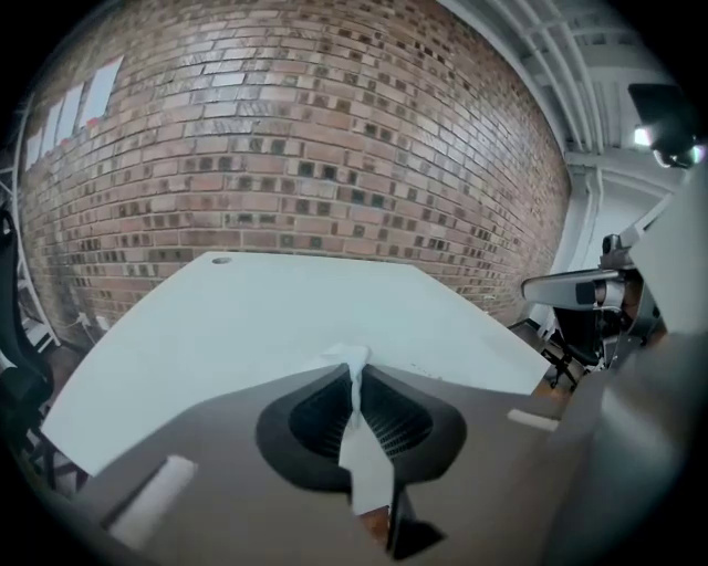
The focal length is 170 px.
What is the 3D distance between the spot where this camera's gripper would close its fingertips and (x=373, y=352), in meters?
0.122

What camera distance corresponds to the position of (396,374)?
0.094 m

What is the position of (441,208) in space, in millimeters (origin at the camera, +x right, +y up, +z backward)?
(395, 334, -664)

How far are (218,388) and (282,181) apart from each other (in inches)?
21.55

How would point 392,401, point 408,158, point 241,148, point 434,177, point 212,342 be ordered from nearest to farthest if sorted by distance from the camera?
point 392,401 → point 212,342 → point 241,148 → point 408,158 → point 434,177

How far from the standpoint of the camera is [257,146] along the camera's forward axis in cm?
38.3

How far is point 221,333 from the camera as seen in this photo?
191mm

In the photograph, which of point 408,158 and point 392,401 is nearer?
point 392,401

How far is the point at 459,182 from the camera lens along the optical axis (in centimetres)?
63.5

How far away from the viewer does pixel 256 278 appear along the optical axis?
35.6cm

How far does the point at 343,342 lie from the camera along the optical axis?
231 mm

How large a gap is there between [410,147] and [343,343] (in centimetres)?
70.4

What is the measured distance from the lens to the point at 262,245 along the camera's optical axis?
0.521 m

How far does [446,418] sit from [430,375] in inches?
7.25

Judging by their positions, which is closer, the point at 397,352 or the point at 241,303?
the point at 397,352

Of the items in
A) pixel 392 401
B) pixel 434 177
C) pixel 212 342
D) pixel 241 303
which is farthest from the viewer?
pixel 434 177

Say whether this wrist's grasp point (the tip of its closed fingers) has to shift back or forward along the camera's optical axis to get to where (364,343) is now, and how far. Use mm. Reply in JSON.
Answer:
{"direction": "forward", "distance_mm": 126}

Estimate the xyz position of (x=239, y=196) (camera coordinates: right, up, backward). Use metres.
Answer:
(-0.362, 0.273, -0.431)

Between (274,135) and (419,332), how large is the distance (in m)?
0.660

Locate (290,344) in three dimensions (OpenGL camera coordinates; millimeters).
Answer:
(-85, -83, -207)

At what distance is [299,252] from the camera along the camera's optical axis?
0.571 metres

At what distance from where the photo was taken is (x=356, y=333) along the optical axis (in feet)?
0.834

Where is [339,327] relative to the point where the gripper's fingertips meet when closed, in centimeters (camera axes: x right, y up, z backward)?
(-3.2, -1.9, -14.9)

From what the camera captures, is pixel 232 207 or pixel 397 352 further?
pixel 232 207

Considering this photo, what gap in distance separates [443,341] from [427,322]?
0.055 metres

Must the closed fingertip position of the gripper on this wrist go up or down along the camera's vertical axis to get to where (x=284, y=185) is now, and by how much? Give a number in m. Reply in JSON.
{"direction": "up", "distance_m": 0.363}

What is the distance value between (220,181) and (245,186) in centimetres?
8.4
